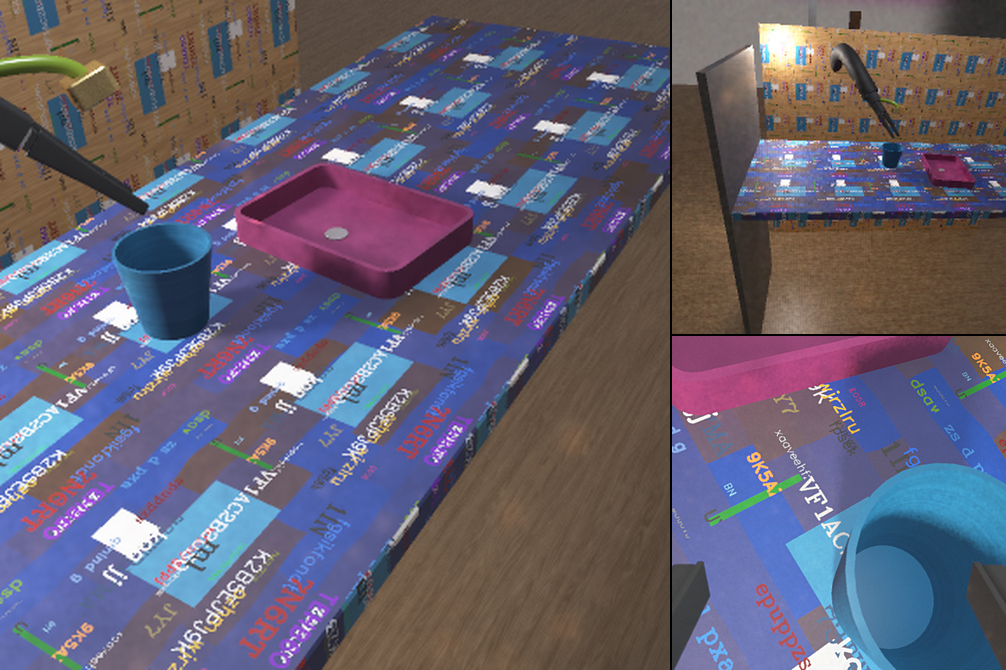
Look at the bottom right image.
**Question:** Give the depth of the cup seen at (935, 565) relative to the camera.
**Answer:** Approximately 191 mm.

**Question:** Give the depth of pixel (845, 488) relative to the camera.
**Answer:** Approximately 209 mm.

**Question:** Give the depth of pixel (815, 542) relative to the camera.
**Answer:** Approximately 193 mm.

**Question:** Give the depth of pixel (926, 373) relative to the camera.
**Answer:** Approximately 255 mm.

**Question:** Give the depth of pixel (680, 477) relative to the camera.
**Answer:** Approximately 187 mm.

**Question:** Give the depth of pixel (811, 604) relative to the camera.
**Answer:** Approximately 182 mm.

